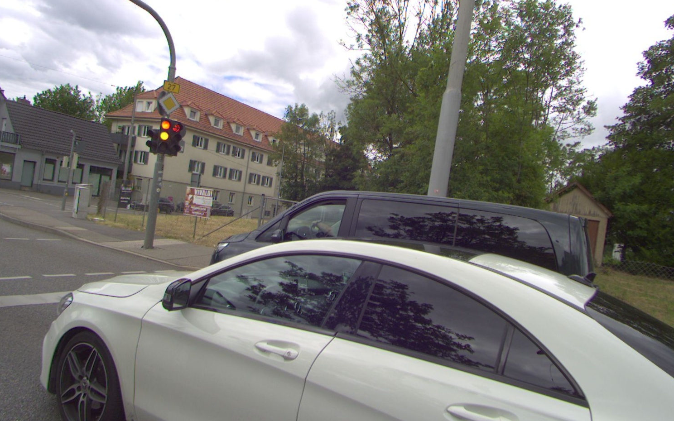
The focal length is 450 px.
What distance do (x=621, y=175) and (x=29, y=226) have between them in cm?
2352

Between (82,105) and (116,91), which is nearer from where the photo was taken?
(82,105)

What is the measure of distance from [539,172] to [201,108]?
1924 inches

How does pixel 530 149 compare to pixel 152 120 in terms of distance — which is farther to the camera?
pixel 152 120

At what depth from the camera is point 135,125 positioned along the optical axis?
166ft

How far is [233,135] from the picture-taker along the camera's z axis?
57.3 metres

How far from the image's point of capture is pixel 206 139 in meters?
53.2

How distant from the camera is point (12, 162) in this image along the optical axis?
36749 millimetres

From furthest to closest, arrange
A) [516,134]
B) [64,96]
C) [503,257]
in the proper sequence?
[64,96] > [516,134] > [503,257]

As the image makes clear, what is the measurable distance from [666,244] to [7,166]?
1744 inches

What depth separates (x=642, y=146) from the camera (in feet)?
71.9

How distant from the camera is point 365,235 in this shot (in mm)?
2540

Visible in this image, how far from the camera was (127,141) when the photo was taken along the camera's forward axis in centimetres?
4922

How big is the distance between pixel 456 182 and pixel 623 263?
15.5 m

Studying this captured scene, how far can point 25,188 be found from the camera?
122 ft

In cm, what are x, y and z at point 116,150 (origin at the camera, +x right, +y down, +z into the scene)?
(-2583, -673, 5180)

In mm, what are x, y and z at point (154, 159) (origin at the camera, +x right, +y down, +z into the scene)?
(-20040, -5357, 48636)

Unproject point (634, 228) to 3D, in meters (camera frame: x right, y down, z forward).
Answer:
(13.73, 0.80, 20.86)

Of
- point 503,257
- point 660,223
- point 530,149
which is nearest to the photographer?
point 503,257

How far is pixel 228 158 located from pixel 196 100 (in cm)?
769

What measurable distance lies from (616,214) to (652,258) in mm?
2295

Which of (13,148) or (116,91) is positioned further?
(116,91)

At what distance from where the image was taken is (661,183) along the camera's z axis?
1985 cm
